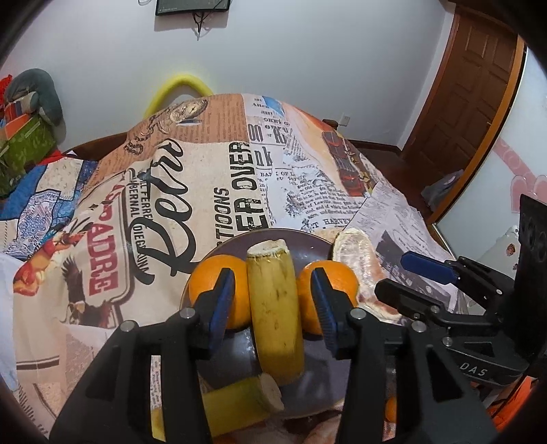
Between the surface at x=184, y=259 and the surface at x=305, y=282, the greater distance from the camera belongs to the surface at x=184, y=259.
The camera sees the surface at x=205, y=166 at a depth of 334 mm.
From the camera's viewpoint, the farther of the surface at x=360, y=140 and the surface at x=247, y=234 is the surface at x=360, y=140.
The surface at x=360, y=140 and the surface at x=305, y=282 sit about 2000 mm from each other.
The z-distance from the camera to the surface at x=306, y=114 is 544 mm.
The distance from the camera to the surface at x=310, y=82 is 1221 mm.
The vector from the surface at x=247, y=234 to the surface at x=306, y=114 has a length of 470 mm.
